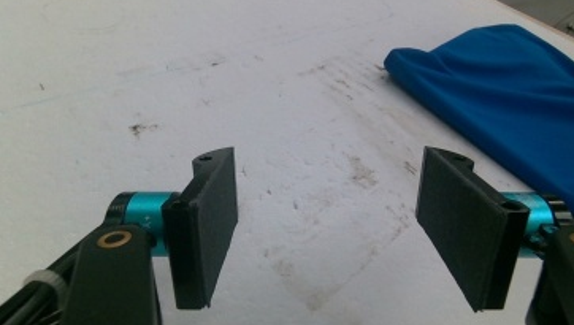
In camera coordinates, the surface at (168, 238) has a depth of 7 cm.
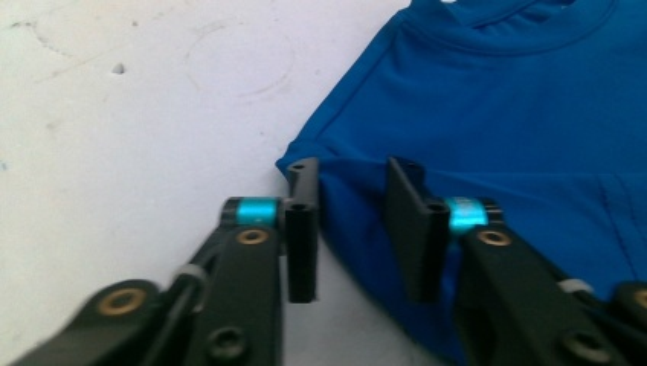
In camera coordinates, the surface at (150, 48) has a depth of 16 cm.
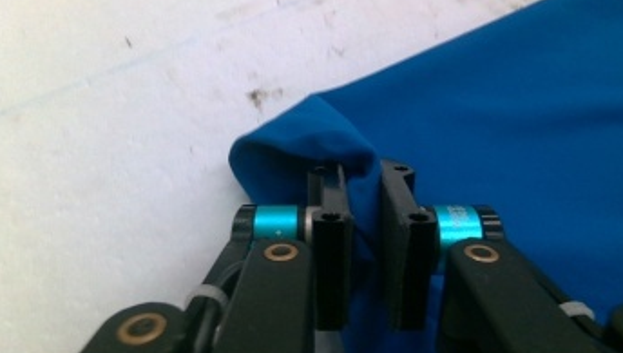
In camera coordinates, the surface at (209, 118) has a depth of 14 cm.
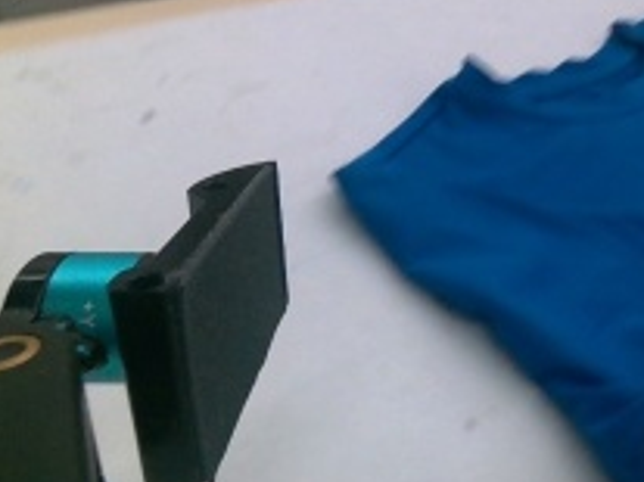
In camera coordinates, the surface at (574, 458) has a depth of 16 cm.
